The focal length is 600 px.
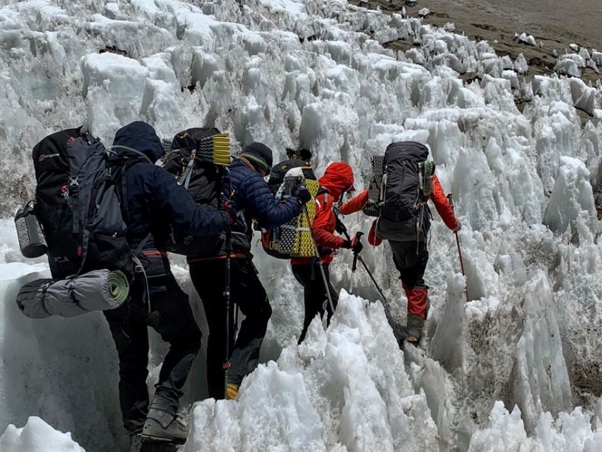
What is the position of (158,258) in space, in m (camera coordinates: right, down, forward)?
(-0.87, 0.20, 3.65)

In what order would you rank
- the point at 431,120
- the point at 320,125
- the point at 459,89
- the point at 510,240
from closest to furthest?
1. the point at 510,240
2. the point at 320,125
3. the point at 431,120
4. the point at 459,89

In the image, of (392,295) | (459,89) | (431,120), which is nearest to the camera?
(392,295)

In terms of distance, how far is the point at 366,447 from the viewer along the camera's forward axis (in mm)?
3316

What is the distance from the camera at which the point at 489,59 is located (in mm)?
21423

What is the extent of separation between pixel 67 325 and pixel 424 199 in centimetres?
317

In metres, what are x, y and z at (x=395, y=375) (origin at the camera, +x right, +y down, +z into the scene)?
(0.68, 1.08, 4.29)

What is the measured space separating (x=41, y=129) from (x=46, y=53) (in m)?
3.63

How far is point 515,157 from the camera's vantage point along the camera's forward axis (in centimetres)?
1057

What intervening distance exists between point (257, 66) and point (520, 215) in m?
6.29

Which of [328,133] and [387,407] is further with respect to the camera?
[328,133]

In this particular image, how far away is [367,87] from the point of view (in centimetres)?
1298

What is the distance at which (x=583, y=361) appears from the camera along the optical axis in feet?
21.5

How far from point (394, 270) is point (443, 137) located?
4.13 metres

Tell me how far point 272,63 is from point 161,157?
33.9 ft

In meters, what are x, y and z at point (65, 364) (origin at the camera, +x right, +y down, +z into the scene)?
(-1.53, 0.90, 3.89)

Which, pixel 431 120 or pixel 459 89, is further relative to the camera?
pixel 459 89

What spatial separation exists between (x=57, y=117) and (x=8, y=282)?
23.3 feet

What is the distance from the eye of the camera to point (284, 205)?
14.2 ft

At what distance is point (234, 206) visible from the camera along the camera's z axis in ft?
13.8

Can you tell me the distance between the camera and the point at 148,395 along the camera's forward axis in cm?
387

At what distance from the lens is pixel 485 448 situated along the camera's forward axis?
12.3 ft

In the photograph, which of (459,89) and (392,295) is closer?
(392,295)
